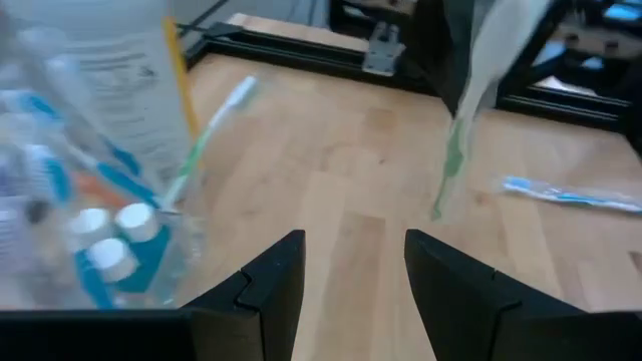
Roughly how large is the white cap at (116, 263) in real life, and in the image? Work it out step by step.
Actual size ≈ 2.8 cm
Endpoints: (101, 241), (125, 277)
Apparent size = √((125 − 101)² + (277 − 241)²) = 43 px
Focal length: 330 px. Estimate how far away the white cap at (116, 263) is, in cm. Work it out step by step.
Distance from the camera = focal length × actual size / apparent size = 330 × 2.8 / 43 = 21.5 cm
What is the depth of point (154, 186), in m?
0.328
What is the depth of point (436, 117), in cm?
50.8
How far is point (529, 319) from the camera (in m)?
0.051
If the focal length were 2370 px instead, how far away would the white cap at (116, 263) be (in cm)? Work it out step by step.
Distance from the camera = focal length × actual size / apparent size = 2370 × 2.8 / 43 = 154.3 cm
